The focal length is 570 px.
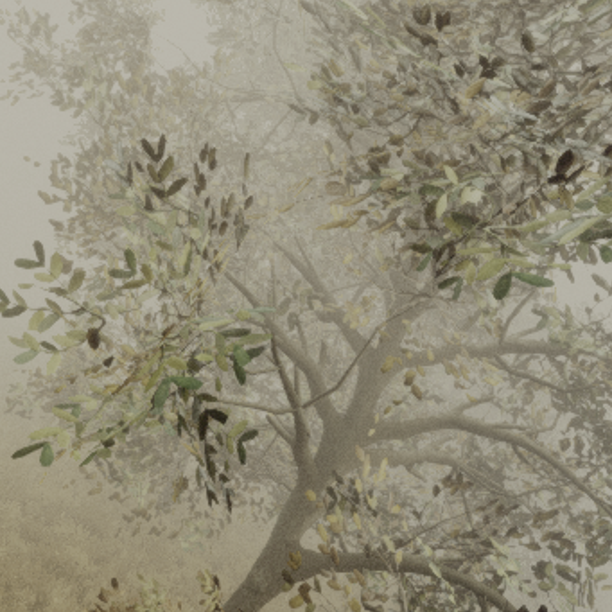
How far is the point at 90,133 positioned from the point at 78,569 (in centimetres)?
1082

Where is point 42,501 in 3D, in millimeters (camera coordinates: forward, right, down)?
(12346, -5482, 3962)

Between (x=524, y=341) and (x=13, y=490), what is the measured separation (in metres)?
10.1

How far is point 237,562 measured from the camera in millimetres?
14975

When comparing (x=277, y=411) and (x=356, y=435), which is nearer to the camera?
(x=277, y=411)

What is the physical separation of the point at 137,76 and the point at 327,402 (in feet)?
16.3

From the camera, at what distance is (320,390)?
8004 mm

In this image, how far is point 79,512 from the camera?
487 inches

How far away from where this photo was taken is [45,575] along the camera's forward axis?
29.7 feet

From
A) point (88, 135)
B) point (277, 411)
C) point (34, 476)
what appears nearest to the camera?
point (277, 411)

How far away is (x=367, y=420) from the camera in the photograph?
328 inches

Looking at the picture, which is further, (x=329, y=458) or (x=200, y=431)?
(x=329, y=458)

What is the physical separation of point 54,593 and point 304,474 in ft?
14.5

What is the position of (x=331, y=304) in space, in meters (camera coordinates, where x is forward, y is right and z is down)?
(8.78, 0.37, -0.08)

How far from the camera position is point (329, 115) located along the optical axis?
5.49m

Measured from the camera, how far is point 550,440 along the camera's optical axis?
23524mm

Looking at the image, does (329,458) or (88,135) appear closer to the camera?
(329,458)

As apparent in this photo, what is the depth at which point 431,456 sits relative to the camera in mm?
9172

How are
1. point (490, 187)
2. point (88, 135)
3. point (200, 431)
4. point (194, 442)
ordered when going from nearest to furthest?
point (200, 431) < point (194, 442) < point (490, 187) < point (88, 135)

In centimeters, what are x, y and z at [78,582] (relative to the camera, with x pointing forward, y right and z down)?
(1007, -380, 450)

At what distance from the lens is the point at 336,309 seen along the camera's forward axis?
29.0 ft

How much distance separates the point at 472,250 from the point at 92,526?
39.0 ft

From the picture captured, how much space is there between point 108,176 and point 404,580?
6.51 m
